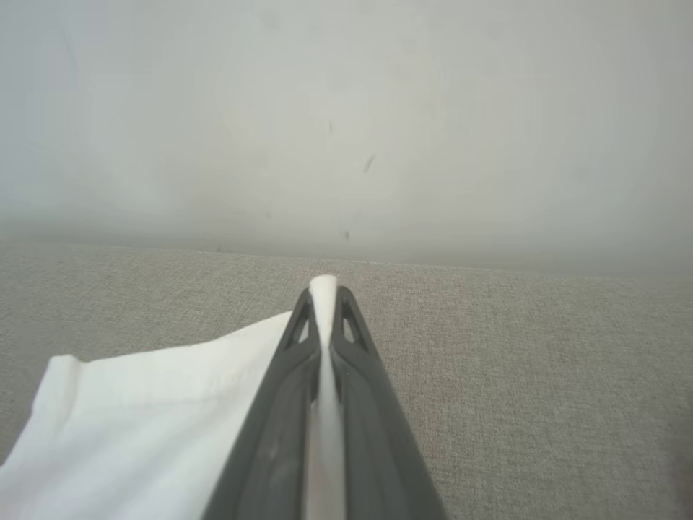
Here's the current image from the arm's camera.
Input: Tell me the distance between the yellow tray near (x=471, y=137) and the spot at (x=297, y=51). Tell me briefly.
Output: I can't answer that: there isn't a yellow tray in the photo.
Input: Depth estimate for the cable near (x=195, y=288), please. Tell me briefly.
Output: I can't find the cable in this picture.
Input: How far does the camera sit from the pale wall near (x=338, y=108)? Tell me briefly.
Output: About 11.1 inches from the camera.
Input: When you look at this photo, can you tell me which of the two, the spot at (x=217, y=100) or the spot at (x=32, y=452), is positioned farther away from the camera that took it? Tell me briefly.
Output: The spot at (x=217, y=100) is the more distant one.
